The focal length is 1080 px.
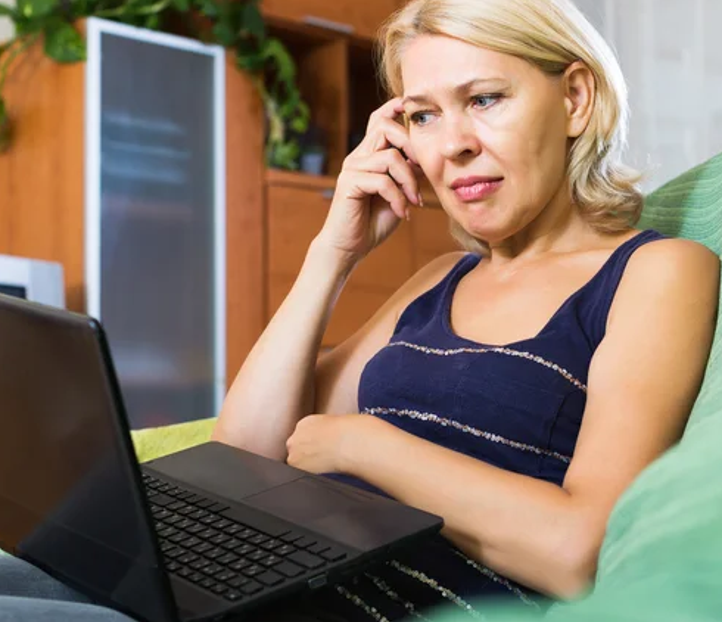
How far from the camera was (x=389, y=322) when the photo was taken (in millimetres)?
1427

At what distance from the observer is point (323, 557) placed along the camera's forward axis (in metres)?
0.80

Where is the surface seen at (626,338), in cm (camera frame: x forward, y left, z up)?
(100, -24, -3)

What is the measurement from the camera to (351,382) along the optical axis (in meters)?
1.41

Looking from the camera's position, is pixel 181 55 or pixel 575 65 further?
pixel 181 55

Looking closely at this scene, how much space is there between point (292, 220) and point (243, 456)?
2.09 m

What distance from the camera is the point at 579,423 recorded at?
1.06 m

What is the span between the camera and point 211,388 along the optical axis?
9.87 ft

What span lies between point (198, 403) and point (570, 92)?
1.92m

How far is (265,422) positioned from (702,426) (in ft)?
2.61

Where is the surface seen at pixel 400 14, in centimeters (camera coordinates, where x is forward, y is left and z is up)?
(134, -5, 37)

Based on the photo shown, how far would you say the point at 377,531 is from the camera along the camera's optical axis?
0.85 m

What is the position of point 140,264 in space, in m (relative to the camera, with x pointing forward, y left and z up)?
(2.88, 0.59, 0.12)

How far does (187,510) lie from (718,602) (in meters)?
0.63

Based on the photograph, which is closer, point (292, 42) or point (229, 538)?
point (229, 538)

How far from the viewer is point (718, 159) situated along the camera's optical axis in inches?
47.6

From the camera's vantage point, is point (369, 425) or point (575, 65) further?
point (575, 65)

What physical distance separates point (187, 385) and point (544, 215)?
185cm

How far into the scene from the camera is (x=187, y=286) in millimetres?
2997

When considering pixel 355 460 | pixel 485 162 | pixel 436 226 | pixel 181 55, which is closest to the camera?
pixel 355 460

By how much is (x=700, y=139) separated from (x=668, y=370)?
2809 mm

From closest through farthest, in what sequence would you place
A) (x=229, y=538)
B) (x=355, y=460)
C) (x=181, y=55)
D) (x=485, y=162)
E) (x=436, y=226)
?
1. (x=229, y=538)
2. (x=355, y=460)
3. (x=485, y=162)
4. (x=181, y=55)
5. (x=436, y=226)

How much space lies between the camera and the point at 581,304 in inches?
44.4
